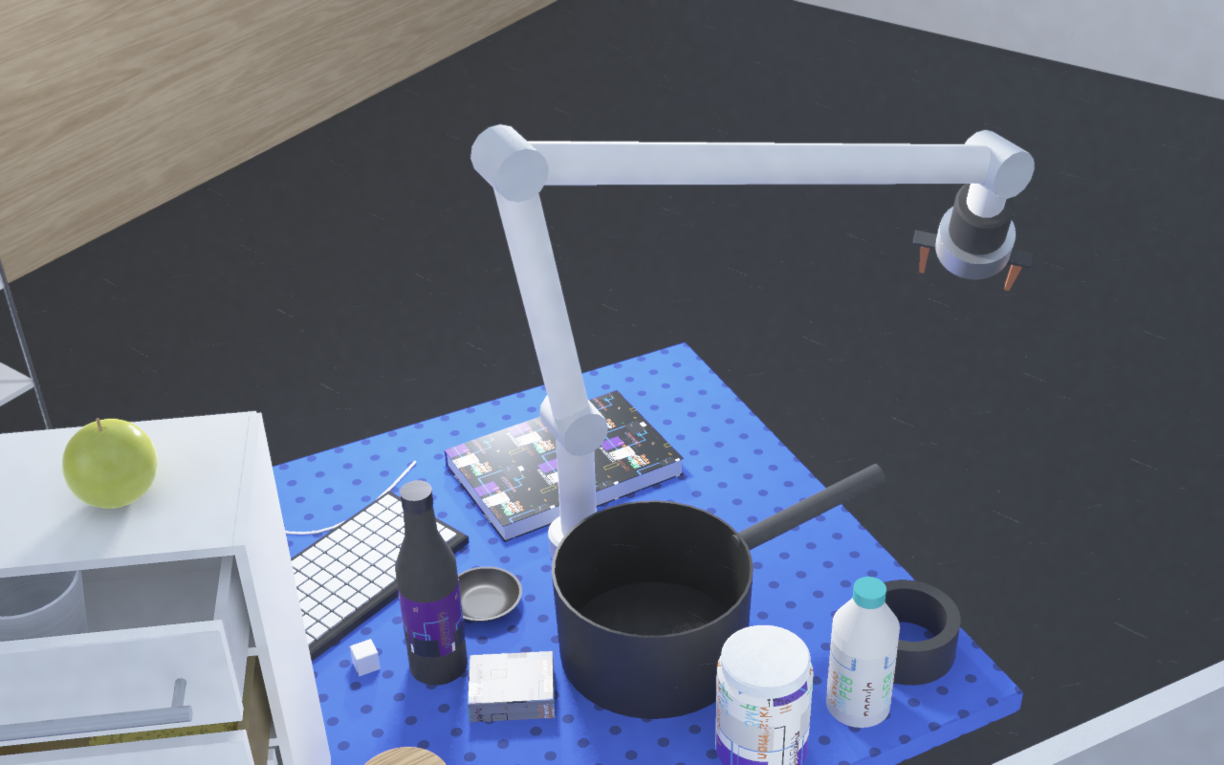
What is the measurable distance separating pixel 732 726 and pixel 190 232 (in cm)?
275.0

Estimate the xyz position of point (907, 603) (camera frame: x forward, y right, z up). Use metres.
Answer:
(1.551, 0.308, -0.230)

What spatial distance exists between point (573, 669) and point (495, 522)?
0.263 m

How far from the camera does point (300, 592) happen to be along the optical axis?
1.602m

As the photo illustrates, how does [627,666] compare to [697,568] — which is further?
[697,568]

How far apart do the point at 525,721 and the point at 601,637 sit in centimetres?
13.0

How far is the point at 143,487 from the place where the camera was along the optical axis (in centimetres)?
108.8

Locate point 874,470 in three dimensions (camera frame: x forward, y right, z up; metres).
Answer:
(1.545, 0.272, -0.092)

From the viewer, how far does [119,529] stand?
108.4 cm

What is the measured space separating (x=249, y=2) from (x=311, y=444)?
1455 millimetres

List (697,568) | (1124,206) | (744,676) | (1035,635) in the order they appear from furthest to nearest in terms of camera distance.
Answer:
(1124,206), (1035,635), (697,568), (744,676)

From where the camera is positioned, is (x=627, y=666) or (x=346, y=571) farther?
(x=346, y=571)

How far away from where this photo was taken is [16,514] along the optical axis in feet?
3.609

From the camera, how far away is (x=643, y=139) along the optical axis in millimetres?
4121

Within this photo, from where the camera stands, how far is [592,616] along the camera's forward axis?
1.580 meters

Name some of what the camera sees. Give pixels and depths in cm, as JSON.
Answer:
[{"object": "book", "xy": [528, 467], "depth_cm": 175.6}, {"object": "pot", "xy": [663, 593], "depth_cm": 160.5}]

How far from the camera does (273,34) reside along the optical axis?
157.76 inches

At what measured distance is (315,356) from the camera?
10.805ft
